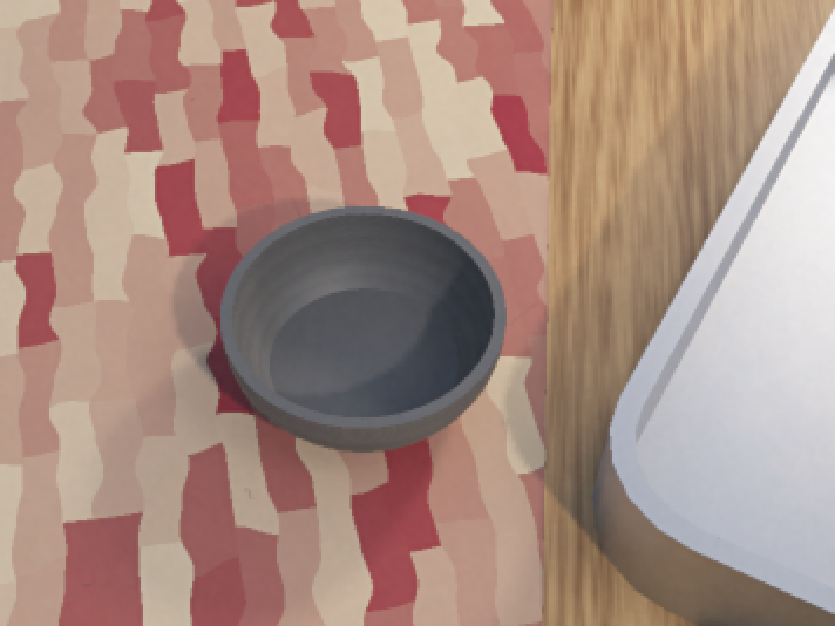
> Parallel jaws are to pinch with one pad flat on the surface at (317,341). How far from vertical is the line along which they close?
About 0°
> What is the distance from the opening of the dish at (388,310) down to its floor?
About 23 mm
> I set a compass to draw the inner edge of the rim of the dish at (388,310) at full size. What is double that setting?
About 73 mm
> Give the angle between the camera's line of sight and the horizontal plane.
About 51°
